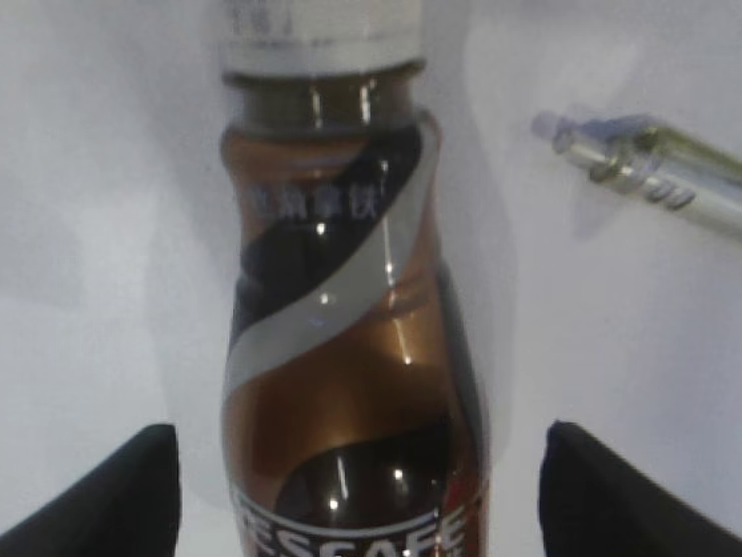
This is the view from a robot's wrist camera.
1. Where is the white cap at (324, 32) left-right relative to the gripper fingers, and how far, in inches?
0.2 left
2. Up or down in the image to point at the white cap at (324, 32)?
up
3. I want to know how far the white cap at (324, 32) is from the camera. Use inches. Just the number.
3.5
